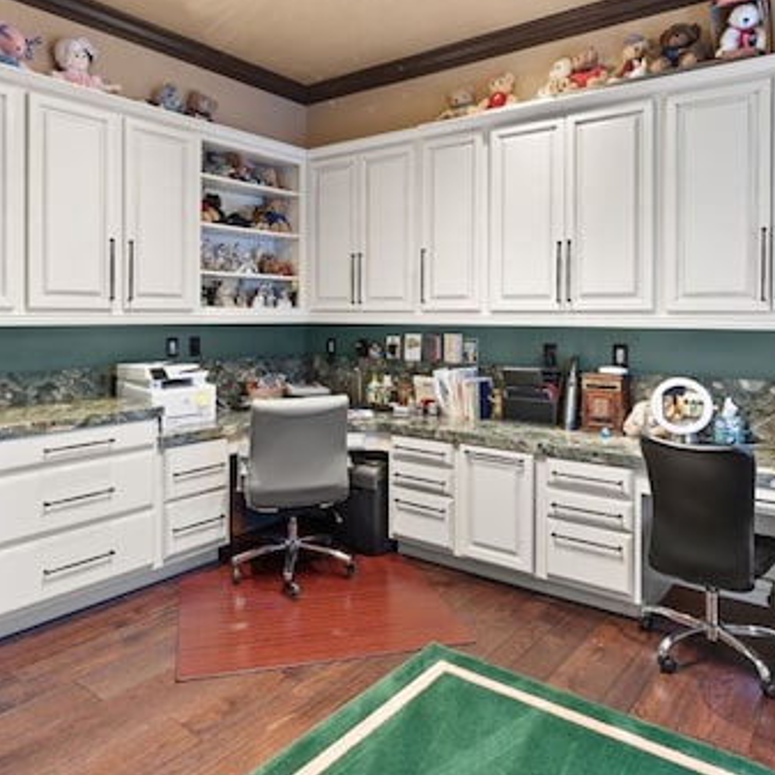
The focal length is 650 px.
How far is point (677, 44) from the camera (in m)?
3.162
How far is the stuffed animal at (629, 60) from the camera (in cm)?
333.6
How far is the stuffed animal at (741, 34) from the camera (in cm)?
295.9
